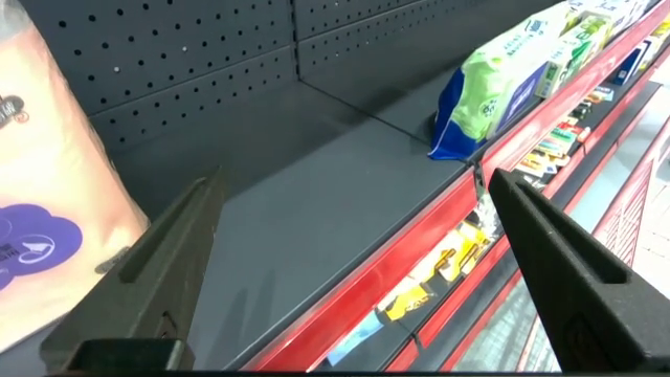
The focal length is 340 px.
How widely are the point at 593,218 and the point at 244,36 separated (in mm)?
1713

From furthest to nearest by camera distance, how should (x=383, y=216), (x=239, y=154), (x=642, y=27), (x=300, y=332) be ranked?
(x=642, y=27) > (x=239, y=154) > (x=383, y=216) > (x=300, y=332)

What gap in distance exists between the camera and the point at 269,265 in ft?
0.952

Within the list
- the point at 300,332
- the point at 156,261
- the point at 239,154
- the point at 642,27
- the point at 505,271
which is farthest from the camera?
the point at 505,271

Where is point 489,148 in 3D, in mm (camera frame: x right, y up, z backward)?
(167, 49, -374)

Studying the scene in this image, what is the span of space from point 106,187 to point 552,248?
25.9cm

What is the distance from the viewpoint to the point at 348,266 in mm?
285

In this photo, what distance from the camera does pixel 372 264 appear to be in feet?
0.959

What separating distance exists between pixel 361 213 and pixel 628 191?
0.782 meters

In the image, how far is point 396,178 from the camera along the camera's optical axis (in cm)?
36.0

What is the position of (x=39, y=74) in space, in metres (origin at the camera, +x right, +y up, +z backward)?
(-0.154, 0.062, -0.179)

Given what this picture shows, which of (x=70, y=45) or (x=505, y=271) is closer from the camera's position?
(x=70, y=45)

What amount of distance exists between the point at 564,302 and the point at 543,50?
0.354 meters

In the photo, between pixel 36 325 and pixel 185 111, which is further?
pixel 185 111

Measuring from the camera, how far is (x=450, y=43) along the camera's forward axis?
2.069 feet

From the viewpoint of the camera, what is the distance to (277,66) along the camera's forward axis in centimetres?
51.4

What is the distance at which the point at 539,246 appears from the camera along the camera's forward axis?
0.099m

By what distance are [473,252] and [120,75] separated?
0.708 meters

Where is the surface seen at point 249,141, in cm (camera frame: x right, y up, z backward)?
(-10.3, 6.3, -41.9)

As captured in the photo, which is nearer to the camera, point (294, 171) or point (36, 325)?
point (36, 325)

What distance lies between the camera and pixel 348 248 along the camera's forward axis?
0.978 feet

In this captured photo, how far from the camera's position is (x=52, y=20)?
328mm

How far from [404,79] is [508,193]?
0.444 meters
